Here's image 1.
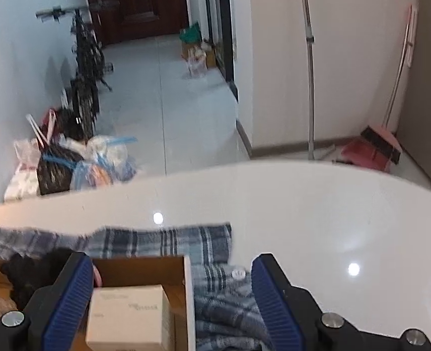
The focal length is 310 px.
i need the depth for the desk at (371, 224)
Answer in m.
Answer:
0.31 m.
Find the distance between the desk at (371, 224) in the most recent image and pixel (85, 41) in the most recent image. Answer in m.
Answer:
2.23 m.
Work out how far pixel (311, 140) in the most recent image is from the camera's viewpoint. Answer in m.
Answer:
1.49 m.
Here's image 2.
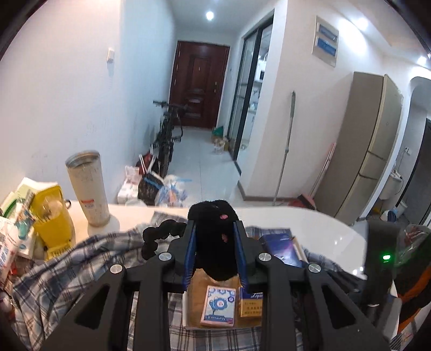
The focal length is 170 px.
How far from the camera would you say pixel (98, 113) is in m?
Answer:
0.81 m.
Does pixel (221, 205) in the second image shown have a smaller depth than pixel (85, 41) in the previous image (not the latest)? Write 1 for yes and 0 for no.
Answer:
1
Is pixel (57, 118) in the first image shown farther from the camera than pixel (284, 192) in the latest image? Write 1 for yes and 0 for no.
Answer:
0
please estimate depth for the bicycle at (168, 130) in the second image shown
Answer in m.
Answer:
2.16 m.
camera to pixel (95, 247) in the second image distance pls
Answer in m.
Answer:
0.22 m.
